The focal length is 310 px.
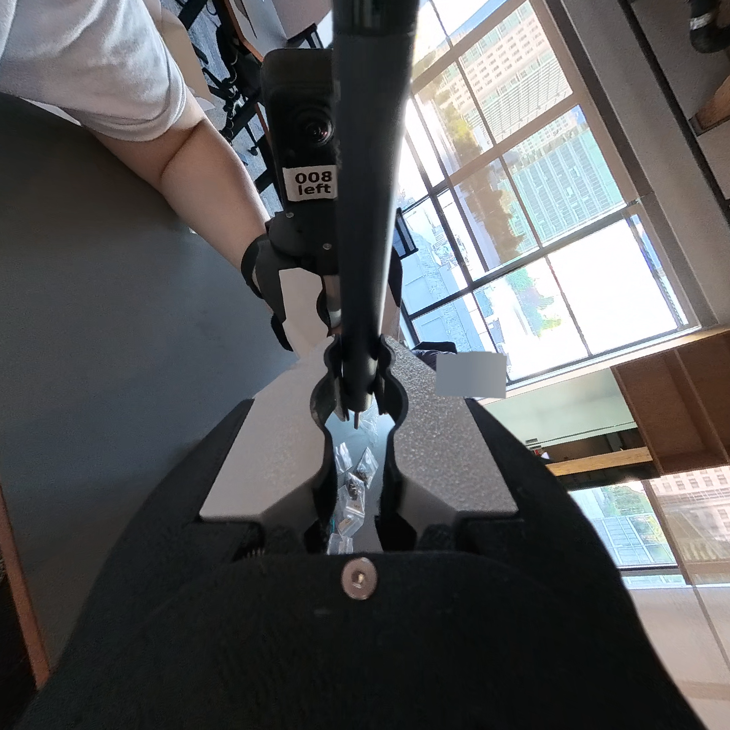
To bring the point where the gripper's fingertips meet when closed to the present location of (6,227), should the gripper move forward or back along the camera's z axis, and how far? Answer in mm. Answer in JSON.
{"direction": "forward", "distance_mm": 78}

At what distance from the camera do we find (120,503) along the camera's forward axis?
22.8 cm

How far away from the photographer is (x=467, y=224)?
3.505 m

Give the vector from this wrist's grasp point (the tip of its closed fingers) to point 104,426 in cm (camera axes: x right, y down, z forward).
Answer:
(-20.0, 6.1, 8.4)

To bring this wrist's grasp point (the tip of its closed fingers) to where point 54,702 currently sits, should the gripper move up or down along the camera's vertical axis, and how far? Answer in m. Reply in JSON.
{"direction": "down", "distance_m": 0.059}

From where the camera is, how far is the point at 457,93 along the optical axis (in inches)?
133.86

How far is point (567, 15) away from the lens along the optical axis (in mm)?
2701

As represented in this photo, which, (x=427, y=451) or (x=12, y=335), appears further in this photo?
(x=12, y=335)

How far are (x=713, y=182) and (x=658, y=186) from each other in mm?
490

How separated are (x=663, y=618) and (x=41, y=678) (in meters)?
4.612

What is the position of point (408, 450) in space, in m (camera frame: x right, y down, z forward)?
(0.011, 0.022, 0.078)

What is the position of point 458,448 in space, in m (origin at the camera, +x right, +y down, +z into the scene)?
(0.024, 0.021, 0.078)

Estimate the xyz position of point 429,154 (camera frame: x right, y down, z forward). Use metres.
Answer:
(0.763, -2.477, 3.605)

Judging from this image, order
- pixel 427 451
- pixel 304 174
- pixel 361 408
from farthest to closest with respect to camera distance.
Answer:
pixel 304 174, pixel 361 408, pixel 427 451

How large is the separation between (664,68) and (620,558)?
14.624ft

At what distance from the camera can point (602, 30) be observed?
2.577 m

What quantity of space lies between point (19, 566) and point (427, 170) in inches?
170.37

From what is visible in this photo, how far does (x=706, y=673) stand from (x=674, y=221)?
13.214 feet

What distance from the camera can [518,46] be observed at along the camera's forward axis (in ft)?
10.176

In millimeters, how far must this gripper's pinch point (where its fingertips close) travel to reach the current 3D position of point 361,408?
36

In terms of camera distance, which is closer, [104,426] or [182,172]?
[104,426]

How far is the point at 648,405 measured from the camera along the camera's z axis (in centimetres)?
268.6

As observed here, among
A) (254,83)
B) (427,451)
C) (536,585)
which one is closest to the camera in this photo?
(536,585)

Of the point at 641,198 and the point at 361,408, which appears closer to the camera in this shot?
the point at 361,408

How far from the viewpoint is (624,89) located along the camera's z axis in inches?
100.98

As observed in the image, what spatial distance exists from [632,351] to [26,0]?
12.025ft

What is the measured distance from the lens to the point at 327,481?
2.83 inches
